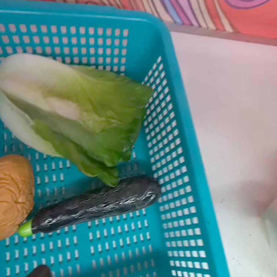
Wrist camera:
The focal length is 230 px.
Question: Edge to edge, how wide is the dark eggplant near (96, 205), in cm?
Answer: Approx. 3.2 centimetres.

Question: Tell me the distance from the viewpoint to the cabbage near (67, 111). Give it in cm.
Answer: Approx. 23.7 centimetres.

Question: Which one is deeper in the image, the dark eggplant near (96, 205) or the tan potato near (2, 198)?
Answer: The dark eggplant.

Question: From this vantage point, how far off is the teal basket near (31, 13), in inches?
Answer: Approx. 10.1 inches.

